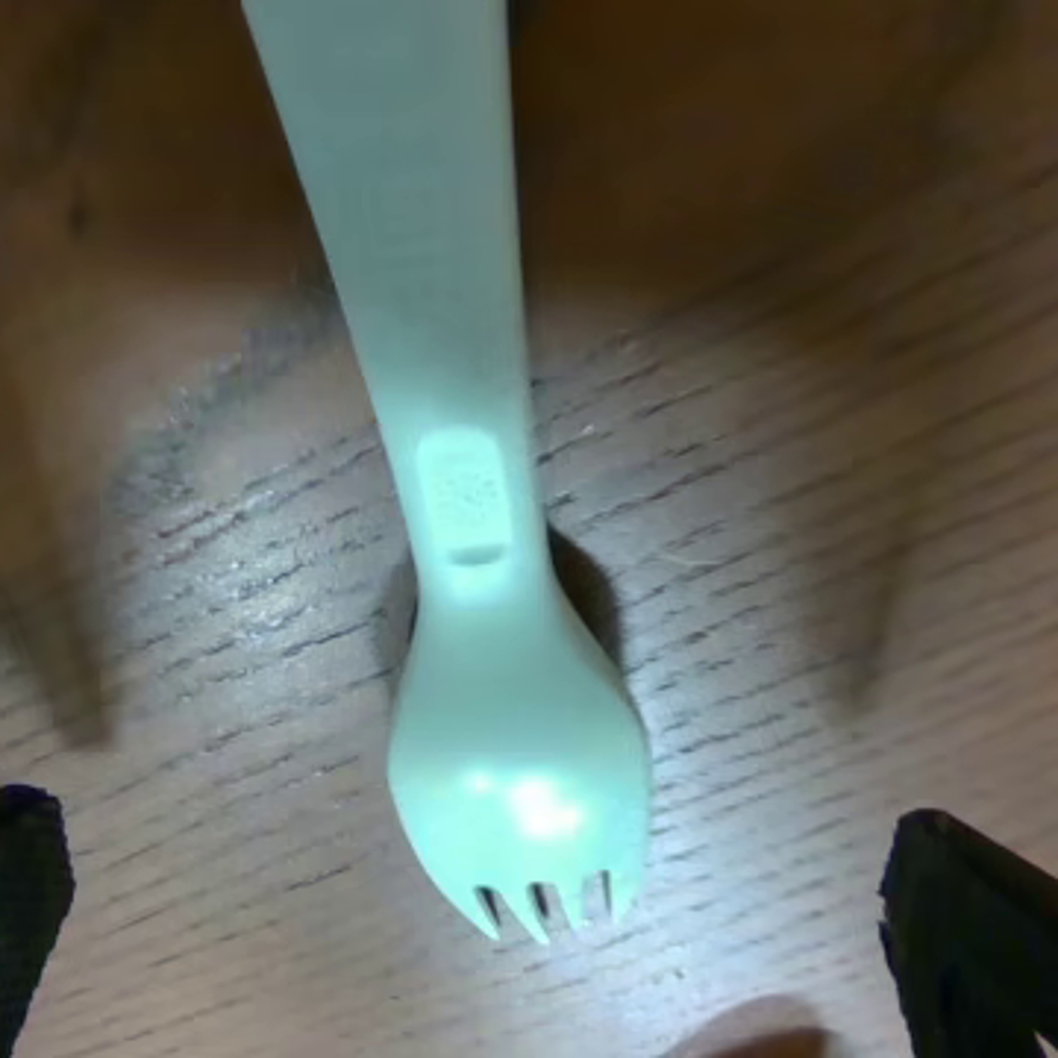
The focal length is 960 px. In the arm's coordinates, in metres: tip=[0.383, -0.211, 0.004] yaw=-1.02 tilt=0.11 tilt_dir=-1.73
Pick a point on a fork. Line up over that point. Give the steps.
Fork: pixel (518, 736)
Going straight down, the gripper lands at: (462, 846)
Gap right in the image ≈ 0.005 m
Gap up in the image ≈ 0.013 m
Image right, in the arm's axes = (cos(yaw), sin(yaw)) = (cos(-1.02), sin(-1.02)) = (0.523, -0.852)
Image up, in the arm's axes = (-sin(yaw), cos(yaw)) = (0.852, 0.523)
Move = gap right · image right + gap up · image up = 0.005 · (0.523, -0.852) + 0.013 · (0.852, 0.523) = (0.014, 0.003) m
Goal = tip + move = (0.383, -0.211) + (0.014, 0.003) = (0.397, -0.208) m
Distance to move = √(0.014² + 0.003²) = 0.014 m
Lined up before the move (within 0.02 m)? 0.014 < 0.02, so yes
